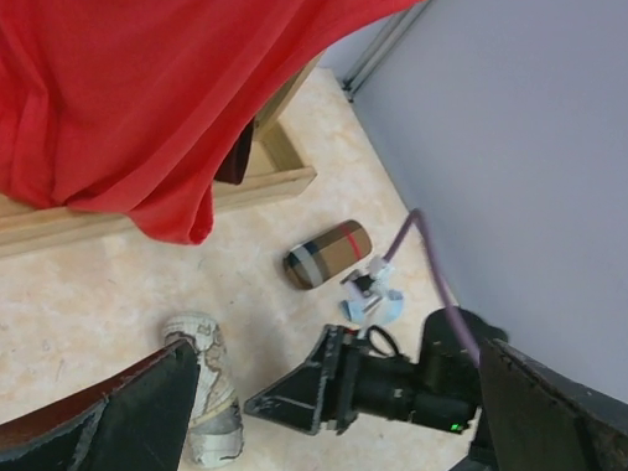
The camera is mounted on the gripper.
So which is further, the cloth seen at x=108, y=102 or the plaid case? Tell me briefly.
The plaid case is the farther one.
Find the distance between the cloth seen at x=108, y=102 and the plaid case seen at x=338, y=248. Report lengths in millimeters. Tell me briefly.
About 343 mm apart.
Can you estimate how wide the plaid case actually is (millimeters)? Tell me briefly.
Approximately 57 mm.
